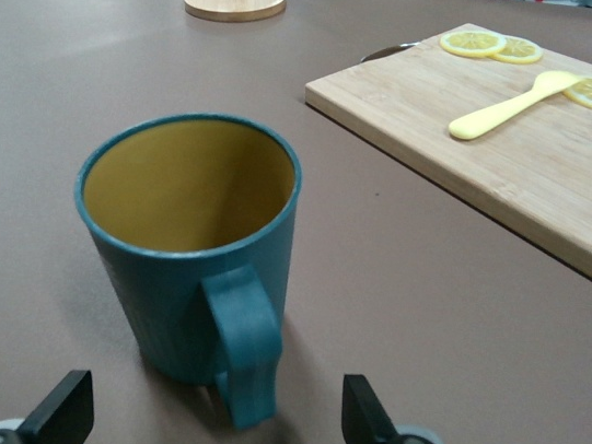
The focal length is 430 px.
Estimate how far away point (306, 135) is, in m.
0.342
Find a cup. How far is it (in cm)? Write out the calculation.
Pixel: (187, 199)
Endpoints: (166, 374), (196, 114)
Size in the image = sqrt((196 - 166)^2 + (374 - 114)^2) = 262 px
True size ≈ 11.6 cm
Distance = focal length * true size / size in the image = 430 * 11.6 / 262 = 19.0 cm
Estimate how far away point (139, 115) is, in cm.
36.7
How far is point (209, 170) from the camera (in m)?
0.200
